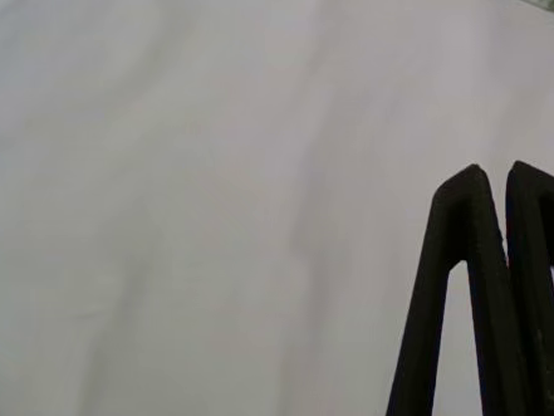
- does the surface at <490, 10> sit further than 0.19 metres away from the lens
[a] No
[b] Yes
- b
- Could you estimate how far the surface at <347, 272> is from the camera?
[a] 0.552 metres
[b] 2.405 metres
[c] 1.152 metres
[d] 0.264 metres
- d
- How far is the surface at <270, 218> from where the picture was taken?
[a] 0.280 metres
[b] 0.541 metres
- a
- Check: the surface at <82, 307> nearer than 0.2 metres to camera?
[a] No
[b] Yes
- a
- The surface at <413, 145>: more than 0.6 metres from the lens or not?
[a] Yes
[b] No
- b
